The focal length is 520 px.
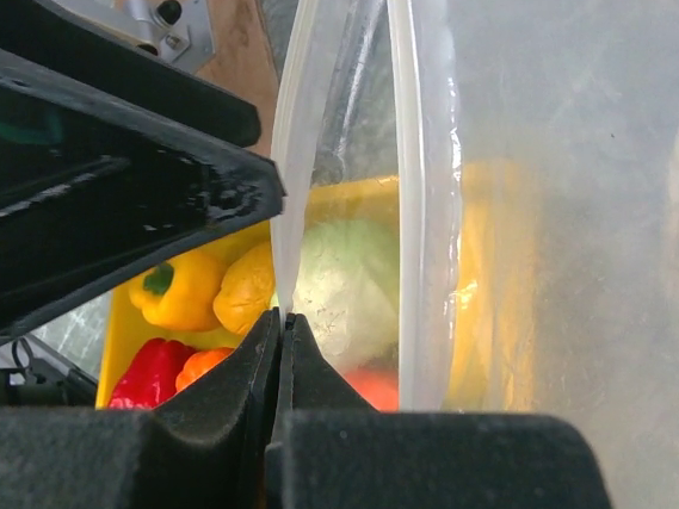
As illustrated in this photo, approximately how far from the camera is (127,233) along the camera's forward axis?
0.11 metres

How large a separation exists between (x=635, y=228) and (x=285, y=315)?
0.24 m

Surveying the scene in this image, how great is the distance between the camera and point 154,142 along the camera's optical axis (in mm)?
106

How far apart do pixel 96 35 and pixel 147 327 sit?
38.2cm

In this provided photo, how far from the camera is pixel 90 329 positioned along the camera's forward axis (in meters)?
0.59

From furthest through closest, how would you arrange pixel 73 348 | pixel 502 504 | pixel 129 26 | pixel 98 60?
pixel 73 348 > pixel 129 26 > pixel 98 60 > pixel 502 504

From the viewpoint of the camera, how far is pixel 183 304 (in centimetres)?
40.0

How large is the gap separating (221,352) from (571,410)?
248 millimetres

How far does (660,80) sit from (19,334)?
0.34 meters

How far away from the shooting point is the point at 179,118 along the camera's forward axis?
0.527 feet

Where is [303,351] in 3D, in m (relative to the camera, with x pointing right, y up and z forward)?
(-0.008, -0.020, 0.108)

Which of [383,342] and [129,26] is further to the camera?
[129,26]

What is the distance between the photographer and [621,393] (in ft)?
0.92

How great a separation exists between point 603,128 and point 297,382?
283mm

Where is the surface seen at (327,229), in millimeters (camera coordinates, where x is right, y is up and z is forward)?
(-8, 16, 329)

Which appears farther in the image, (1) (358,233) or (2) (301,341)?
(1) (358,233)

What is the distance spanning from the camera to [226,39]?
20.62 inches

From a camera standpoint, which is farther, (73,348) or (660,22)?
(73,348)

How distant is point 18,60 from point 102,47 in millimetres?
59

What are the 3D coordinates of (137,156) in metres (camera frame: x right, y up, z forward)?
(-0.043, 0.021, 0.106)

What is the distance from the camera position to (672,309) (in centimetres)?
28.2

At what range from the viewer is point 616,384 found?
28.0cm

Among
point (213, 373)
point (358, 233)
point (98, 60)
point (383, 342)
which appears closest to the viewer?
point (213, 373)
